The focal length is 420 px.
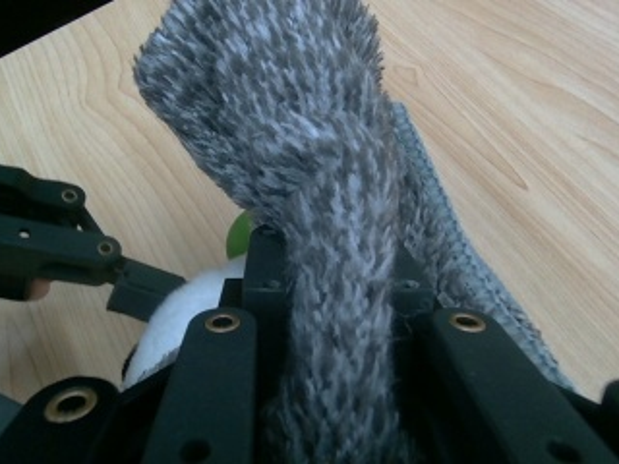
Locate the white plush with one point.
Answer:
(175, 323)

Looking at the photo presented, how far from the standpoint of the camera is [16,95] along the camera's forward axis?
0.961 feet

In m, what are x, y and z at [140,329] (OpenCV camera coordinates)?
(-0.090, 0.052, 0.218)

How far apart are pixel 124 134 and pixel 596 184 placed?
0.280 m

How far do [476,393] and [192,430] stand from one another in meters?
0.038

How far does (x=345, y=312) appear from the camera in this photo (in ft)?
0.245

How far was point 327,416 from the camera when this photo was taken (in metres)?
0.072

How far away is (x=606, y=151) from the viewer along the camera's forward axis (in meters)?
0.238

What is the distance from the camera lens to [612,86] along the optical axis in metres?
0.255

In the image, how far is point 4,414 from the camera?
9.0 cm

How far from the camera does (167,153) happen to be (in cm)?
26.1

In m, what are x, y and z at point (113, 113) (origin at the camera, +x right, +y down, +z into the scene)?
(-0.134, -0.081, 0.278)

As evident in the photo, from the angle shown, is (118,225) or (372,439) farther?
(118,225)

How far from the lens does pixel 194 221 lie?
241mm

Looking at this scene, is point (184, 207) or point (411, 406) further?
point (184, 207)

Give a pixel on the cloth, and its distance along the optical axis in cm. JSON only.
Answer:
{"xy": [322, 165], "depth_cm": 8.2}

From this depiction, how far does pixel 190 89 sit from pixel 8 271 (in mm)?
82

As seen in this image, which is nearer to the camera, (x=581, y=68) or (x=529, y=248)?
(x=529, y=248)
